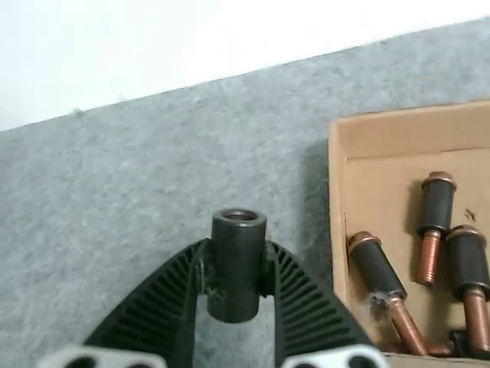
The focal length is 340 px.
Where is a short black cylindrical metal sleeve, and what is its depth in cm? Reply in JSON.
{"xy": [237, 244], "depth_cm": 11.9}
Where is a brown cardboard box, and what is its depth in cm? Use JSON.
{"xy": [383, 153], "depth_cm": 25.8}
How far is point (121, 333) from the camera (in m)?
0.080
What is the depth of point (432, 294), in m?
0.191
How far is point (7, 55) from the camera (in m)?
0.371
